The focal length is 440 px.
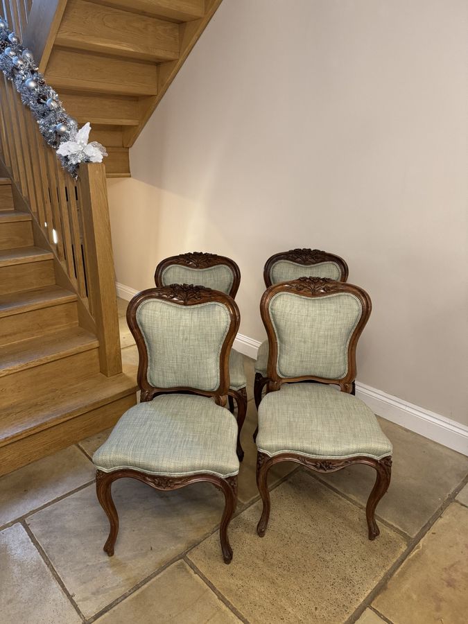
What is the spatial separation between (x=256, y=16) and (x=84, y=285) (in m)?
1.98

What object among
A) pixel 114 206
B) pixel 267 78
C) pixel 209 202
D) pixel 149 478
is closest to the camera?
pixel 149 478

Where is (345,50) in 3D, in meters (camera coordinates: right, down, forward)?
(0.60, -1.41, 2.36)

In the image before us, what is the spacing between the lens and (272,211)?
2969mm

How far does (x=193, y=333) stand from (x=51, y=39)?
77.2 inches

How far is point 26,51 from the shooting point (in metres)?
2.37

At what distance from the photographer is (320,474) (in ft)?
7.09

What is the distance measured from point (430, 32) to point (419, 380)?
5.73 feet

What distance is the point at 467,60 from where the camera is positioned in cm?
195

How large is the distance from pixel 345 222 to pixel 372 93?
0.69 m

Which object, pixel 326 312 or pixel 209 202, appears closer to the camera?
pixel 326 312

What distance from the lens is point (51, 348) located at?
7.89ft

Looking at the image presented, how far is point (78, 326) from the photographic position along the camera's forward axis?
270 centimetres

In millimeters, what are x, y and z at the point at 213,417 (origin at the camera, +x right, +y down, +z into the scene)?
(-85, 431, 1781)

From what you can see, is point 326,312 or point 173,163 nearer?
point 326,312

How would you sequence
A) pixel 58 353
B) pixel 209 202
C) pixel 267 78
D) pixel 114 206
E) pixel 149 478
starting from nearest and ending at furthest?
1. pixel 149 478
2. pixel 58 353
3. pixel 267 78
4. pixel 209 202
5. pixel 114 206

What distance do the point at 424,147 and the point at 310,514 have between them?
1831 mm

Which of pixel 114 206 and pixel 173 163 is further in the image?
pixel 114 206

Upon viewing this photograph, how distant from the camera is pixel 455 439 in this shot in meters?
2.34

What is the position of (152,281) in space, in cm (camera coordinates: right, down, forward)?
(-78, -30, 422)

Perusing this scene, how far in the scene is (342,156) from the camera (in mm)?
2498

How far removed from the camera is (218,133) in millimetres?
3168

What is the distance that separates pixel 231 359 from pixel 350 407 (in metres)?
0.73
